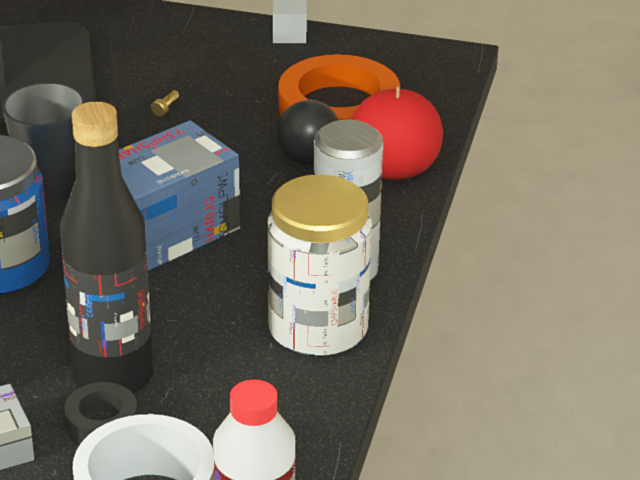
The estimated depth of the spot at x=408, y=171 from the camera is 5 feet.
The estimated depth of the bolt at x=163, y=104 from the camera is 5 feet.
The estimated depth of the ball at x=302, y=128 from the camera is 5 feet.
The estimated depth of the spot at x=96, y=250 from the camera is 4 feet.
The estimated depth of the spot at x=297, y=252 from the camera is 4 feet.
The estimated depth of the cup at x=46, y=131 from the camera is 5 feet.
